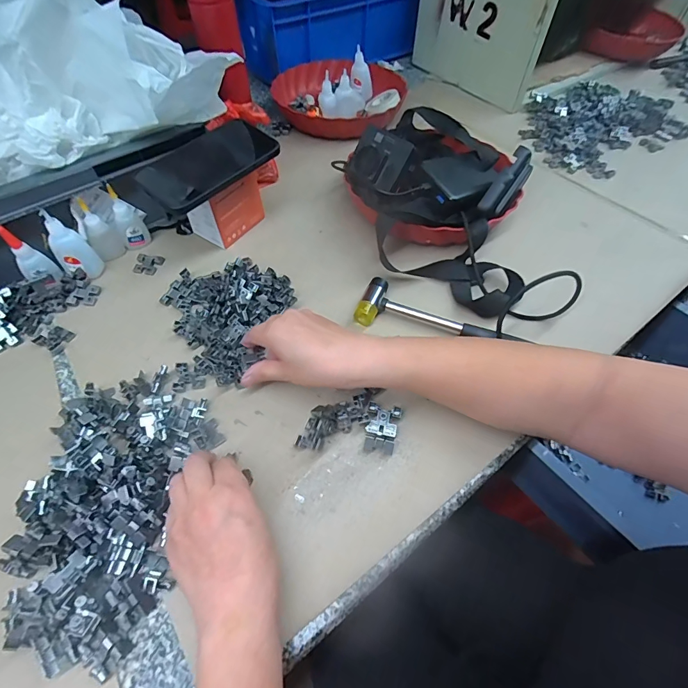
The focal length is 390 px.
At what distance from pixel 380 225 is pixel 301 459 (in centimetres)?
29.6

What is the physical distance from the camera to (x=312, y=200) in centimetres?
60.8

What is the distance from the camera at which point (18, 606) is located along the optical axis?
0.937ft

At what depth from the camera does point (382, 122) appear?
0.691 metres

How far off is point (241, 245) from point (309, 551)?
0.389 meters

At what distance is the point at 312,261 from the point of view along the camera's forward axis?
524 millimetres

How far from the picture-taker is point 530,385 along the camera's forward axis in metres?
0.318

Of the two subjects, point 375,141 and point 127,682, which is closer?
point 127,682

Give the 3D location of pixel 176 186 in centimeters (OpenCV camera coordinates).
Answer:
(-21.9, -20.5, 50.4)

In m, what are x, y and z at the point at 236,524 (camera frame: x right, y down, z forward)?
(-0.073, 0.123, 0.264)

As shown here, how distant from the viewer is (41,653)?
0.869ft

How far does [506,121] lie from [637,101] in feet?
0.890

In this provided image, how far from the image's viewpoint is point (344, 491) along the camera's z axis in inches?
13.51

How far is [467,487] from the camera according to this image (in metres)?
0.346

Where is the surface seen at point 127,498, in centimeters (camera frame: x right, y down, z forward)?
(-17.1, 12.2, 30.5)

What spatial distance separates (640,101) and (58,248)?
1.050 metres

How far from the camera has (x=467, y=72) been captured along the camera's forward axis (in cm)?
81.3

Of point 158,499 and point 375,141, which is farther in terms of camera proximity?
point 375,141

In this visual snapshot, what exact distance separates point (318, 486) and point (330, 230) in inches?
13.82

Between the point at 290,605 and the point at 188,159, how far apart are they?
50.7 cm

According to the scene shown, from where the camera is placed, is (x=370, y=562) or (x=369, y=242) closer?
(x=370, y=562)

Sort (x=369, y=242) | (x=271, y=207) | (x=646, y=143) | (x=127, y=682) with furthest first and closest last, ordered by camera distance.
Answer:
(x=646, y=143) → (x=271, y=207) → (x=369, y=242) → (x=127, y=682)

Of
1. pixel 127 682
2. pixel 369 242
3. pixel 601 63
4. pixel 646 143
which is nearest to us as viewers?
pixel 127 682
